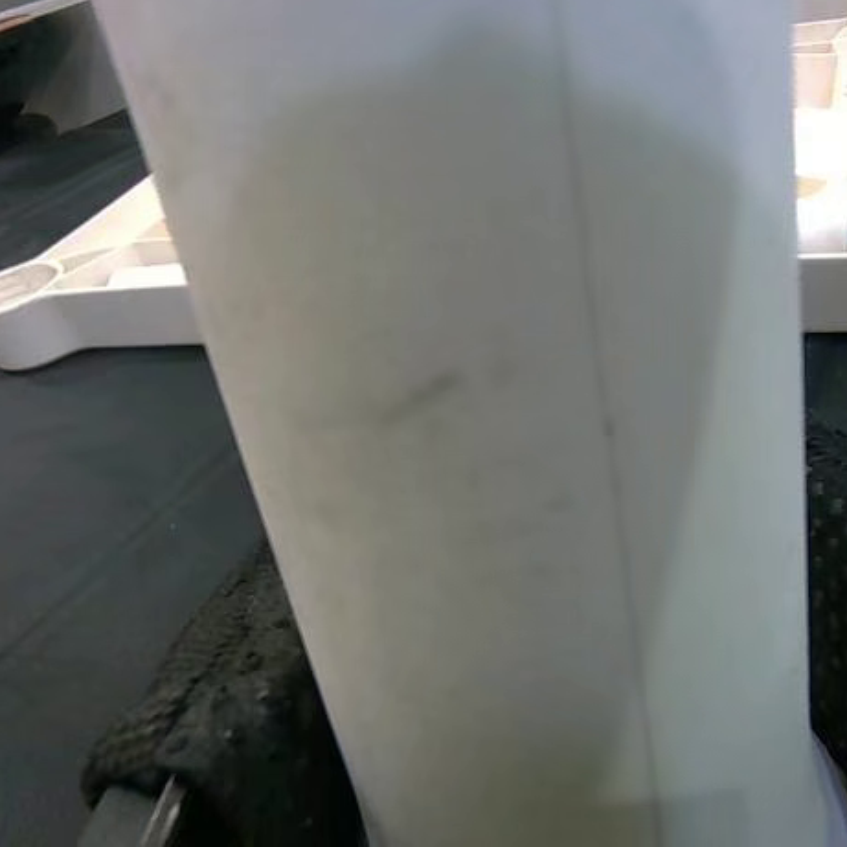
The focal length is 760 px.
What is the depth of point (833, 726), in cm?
6.6
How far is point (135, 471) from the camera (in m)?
0.306
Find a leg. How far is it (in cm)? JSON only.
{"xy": [480, 425], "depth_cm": 5.5}
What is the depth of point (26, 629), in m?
0.249
